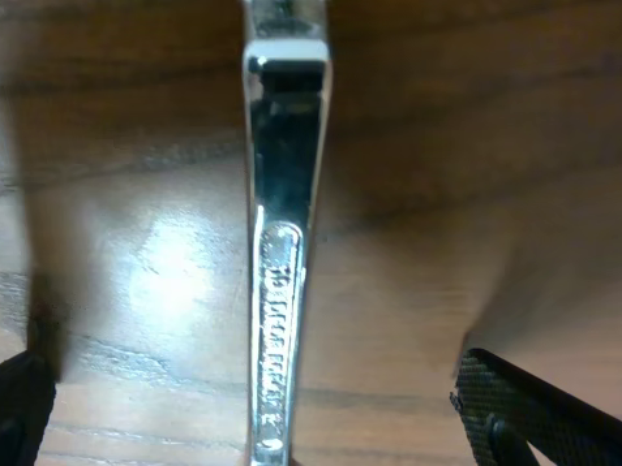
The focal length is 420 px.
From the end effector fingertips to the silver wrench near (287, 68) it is 6.9 centimetres.
